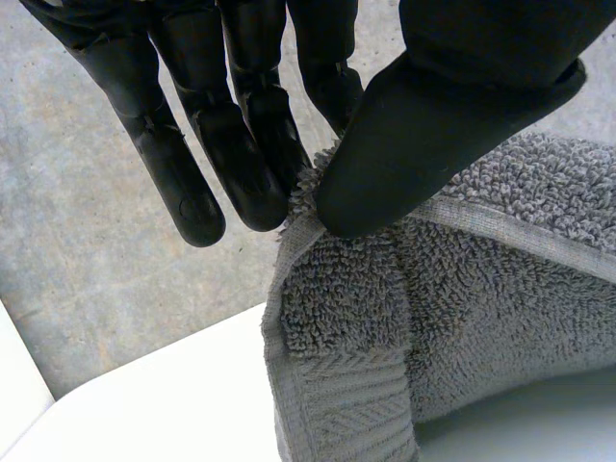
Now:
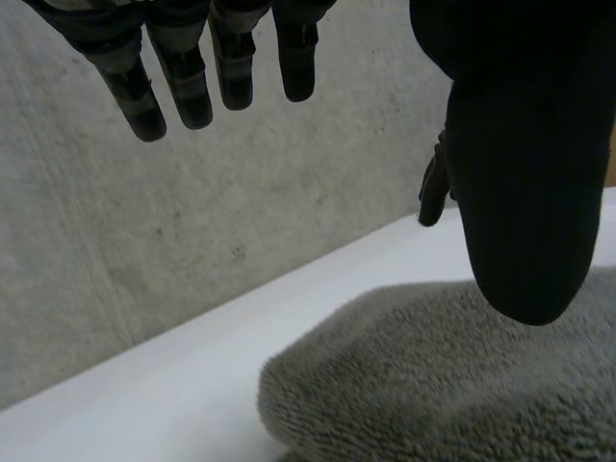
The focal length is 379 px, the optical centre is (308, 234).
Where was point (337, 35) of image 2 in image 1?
out of view
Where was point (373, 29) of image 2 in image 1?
out of view
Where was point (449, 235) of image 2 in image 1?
out of view
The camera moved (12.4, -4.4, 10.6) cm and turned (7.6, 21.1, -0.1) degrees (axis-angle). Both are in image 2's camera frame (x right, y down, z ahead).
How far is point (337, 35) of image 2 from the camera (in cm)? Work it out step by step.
Same point in image 1: out of view, so can't triangulate
Depth by eye ≈ 80.7 cm
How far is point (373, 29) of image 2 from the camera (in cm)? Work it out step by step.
Same point in image 1: out of view, so can't triangulate
Depth by eye ≈ 86.5 cm
